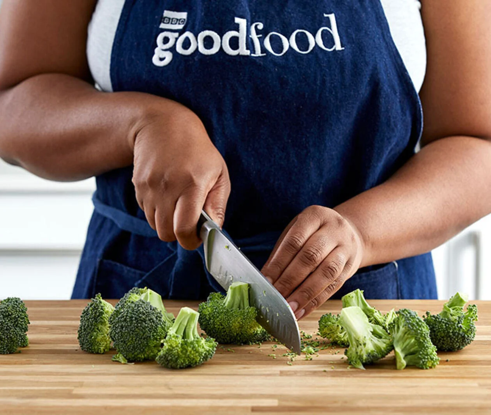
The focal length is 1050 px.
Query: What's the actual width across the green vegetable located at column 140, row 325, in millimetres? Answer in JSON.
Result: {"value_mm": 50}
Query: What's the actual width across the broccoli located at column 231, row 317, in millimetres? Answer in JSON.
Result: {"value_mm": 63}
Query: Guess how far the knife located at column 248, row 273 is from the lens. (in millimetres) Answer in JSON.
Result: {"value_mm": 946}
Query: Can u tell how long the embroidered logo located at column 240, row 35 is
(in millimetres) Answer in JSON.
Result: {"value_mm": 187}
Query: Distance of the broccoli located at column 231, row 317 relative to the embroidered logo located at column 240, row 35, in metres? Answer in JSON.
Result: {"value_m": 0.300}
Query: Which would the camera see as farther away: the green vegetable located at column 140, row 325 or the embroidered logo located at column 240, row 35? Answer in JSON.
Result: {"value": "embroidered logo"}
